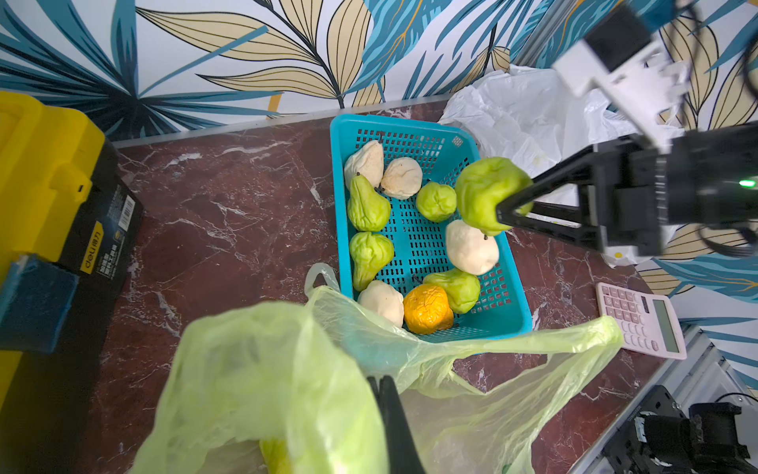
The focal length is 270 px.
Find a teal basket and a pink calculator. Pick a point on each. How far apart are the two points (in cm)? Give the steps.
Teal basket: at (409, 123), depth ≈ 46.5 cm
Pink calculator: at (644, 320), depth ≈ 53.4 cm
Offset across the image ≈ 59.3 cm
Depth offset = 53.4 - 46.5 = 6.9 cm
Distance = √(offset across the image² + depth offset²) = √(59.3² + 6.9²) = 59.7 cm
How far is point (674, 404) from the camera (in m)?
0.487
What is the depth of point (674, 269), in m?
0.603
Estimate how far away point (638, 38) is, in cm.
16.7
